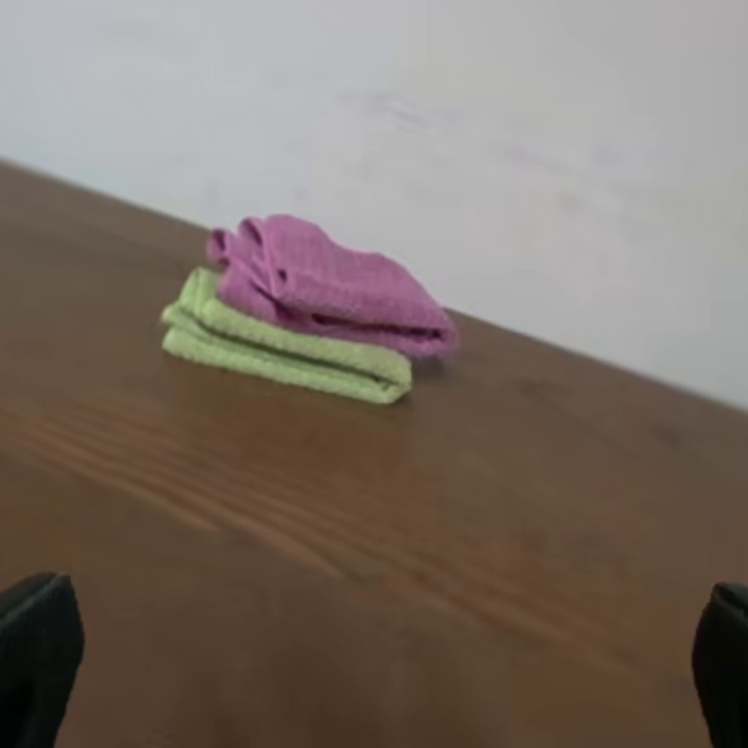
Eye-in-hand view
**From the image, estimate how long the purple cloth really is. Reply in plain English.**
Maybe 18.3 centimeters.

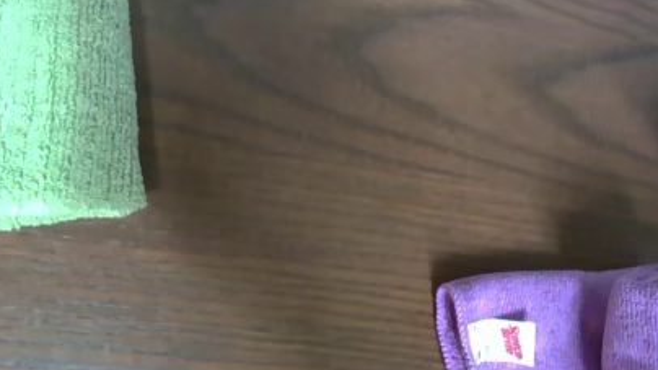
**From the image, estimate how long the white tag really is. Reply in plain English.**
Maybe 3.1 centimeters.

